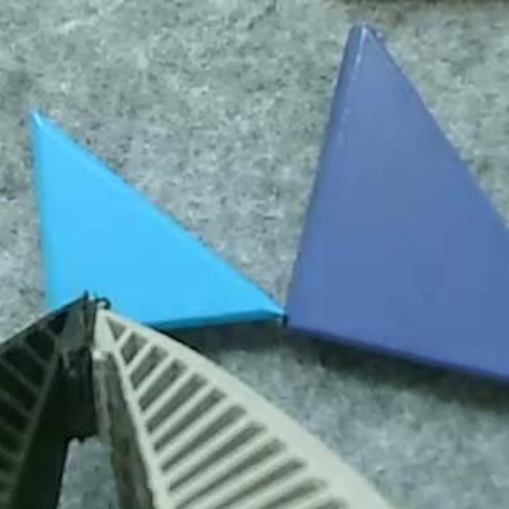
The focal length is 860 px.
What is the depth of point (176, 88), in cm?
13.6
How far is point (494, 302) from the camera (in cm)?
12.1
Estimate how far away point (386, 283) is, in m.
0.122
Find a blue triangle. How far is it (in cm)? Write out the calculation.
Position in the image: (412, 269)
Endpoints: (313, 333), (494, 212)
Apparent size = √((494 − 313)² + (333 − 212)²) = 218 px
Real size ≈ 3.1 cm
Distance = focal length × real size ÷ apparent size = 860 × 3.1 ÷ 218 = 12.2 cm
